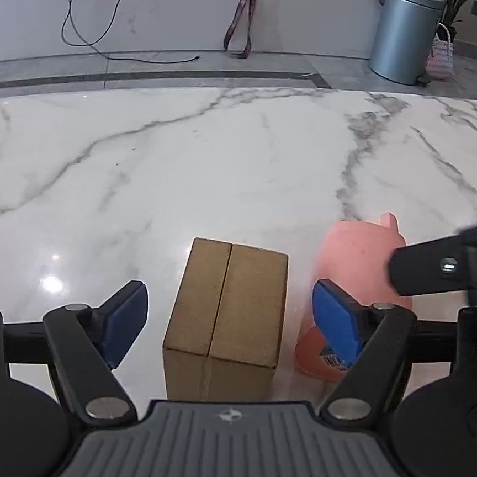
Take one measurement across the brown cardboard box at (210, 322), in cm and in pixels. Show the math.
Real size: about 4.3 cm
Opposite edges: (171, 316), (281, 334)
Size in pixels = sqrt((281 - 171)^2 + (334 - 316)^2) = 111 px
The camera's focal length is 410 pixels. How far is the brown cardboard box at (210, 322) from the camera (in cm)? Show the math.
Depth = focal length * real size / size in pixels = 410 * 4.3 / 111 = 15.9 cm
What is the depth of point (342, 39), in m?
1.666
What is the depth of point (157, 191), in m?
0.296
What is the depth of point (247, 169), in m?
0.329
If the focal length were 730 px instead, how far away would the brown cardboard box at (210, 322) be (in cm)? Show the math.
Depth = focal length * real size / size in pixels = 730 * 4.3 / 111 = 28.3 cm
